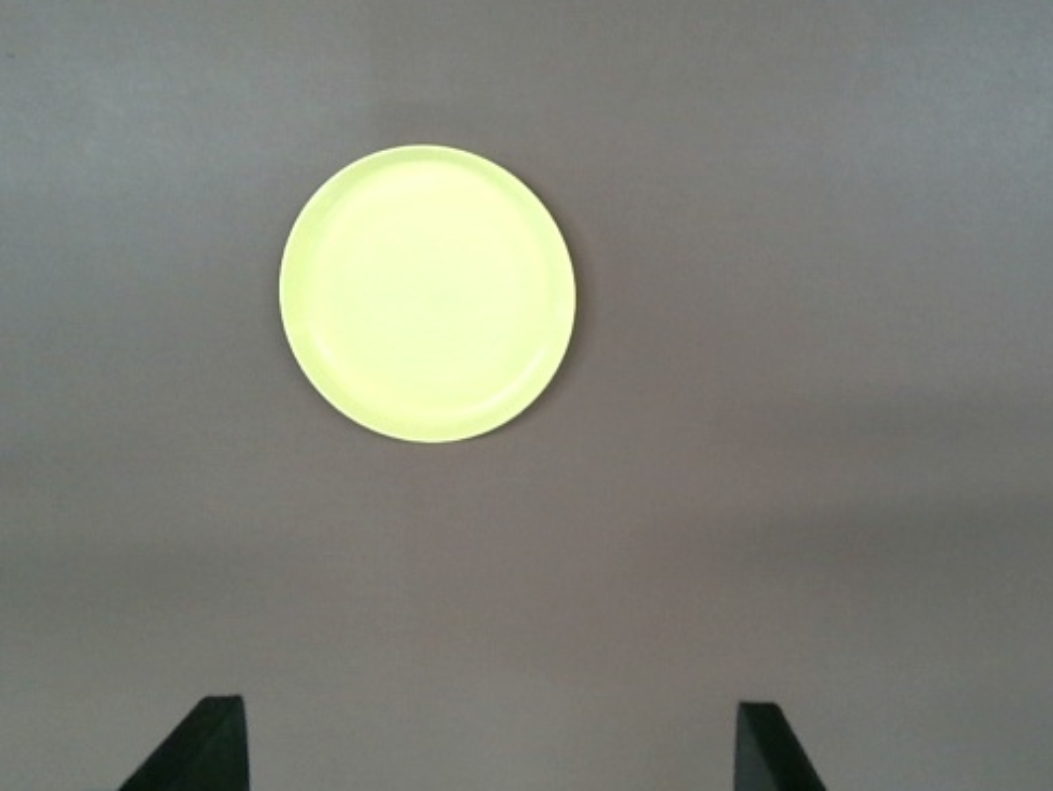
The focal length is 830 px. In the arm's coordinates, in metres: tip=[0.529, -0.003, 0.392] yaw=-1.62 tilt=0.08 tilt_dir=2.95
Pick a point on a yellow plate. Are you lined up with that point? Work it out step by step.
Yellow plate: pixel (428, 276)
Where the gripper would land: (539, 394)
Offset right in the image ≈ -0.070 m
Offset up in the image ≈ 0.076 m
Image right, in the arm's axes = (cos(yaw), sin(yaw)) = (cos(-1.62), sin(-1.62)) = (-0.049, -0.999)
Image up, in the arm's axes = (-sin(yaw), cos(yaw)) = (0.999, -0.049)
Move = offset right × image right + offset up × image up = -0.070 × (-0.049, -0.999) + 0.076 × (0.999, -0.049) = (0.079, 0.066) m
New position = tip + move = (0.529, -0.003) + (0.079, 0.066) = (0.608, 0.063) m
Length of the move = √(0.079² + 0.066²) = 0.103 m
Lined up (within 0.02 m)? 0.103 ≥ 0.02, so no
